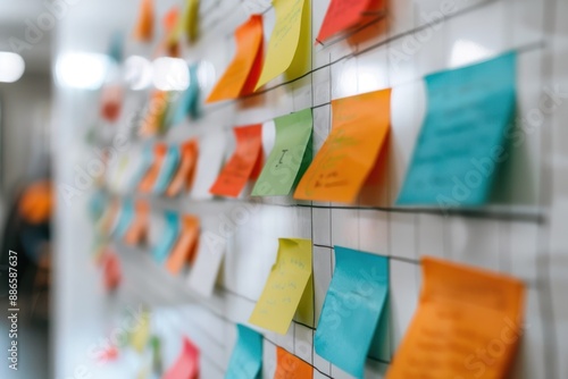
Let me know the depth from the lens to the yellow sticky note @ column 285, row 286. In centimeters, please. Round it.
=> About 61 cm
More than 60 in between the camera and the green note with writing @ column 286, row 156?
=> No
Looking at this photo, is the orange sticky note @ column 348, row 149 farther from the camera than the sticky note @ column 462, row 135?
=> Yes
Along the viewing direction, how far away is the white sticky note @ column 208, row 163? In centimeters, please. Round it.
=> About 79 cm
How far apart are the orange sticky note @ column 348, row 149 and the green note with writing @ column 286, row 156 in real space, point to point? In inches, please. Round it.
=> About 4 in
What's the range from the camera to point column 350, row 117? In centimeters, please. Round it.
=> About 54 cm
